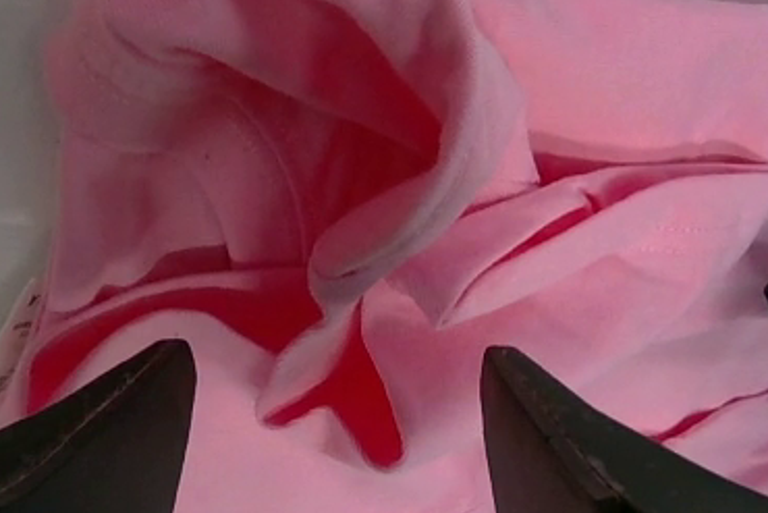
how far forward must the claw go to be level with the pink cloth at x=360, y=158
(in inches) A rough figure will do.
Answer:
Estimated 2in.
